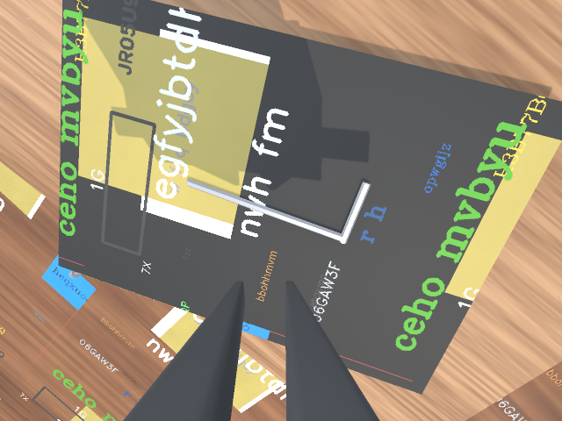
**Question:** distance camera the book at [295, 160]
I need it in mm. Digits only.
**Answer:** 134

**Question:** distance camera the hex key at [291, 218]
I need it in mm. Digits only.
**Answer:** 139

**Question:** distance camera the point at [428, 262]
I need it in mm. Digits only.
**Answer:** 136

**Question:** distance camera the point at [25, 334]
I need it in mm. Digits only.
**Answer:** 221

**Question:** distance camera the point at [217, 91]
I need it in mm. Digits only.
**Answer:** 132

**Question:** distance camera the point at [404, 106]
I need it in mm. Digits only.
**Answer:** 120

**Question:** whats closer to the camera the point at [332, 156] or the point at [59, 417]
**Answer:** point at [332, 156]

